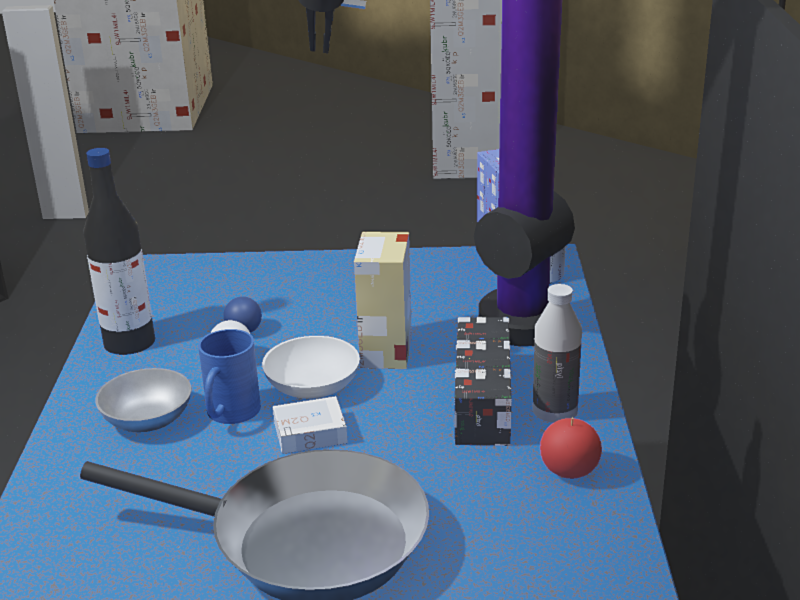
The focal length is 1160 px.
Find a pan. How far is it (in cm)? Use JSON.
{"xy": [304, 520], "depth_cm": 134.4}
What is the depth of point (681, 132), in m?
3.961
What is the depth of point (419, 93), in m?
4.642
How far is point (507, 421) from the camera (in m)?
1.447
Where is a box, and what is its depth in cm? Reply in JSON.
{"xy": [483, 382], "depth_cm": 146.3}
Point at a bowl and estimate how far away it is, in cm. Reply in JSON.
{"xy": [144, 399], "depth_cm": 157.0}
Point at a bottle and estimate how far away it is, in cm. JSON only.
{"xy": [116, 264], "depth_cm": 161.7}
